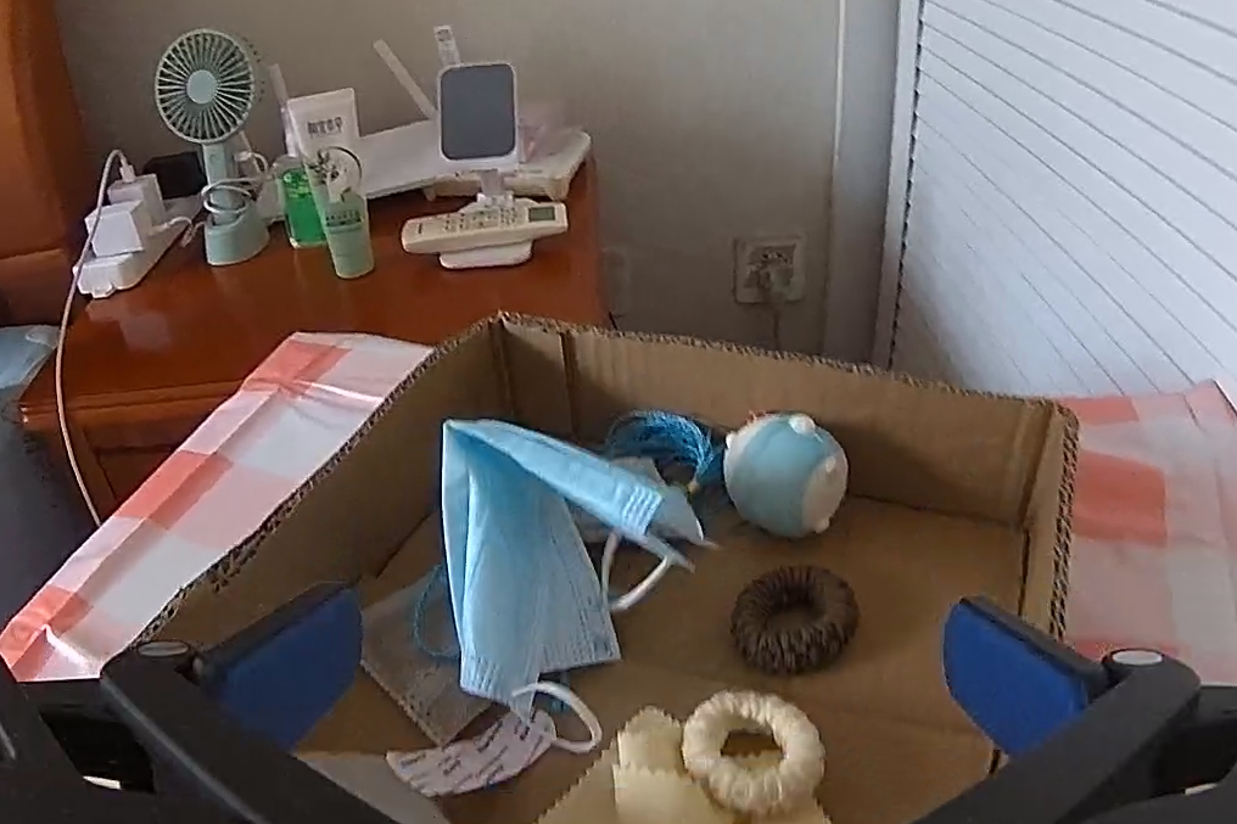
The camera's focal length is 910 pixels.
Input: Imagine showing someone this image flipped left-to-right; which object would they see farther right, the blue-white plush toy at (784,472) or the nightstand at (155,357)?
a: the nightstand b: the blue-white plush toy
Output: a
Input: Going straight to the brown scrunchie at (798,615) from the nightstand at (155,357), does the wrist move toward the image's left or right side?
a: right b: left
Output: a
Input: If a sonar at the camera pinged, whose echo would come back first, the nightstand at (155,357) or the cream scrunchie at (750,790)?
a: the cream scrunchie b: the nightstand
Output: a
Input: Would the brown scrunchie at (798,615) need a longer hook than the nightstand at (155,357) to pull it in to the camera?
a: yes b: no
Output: b
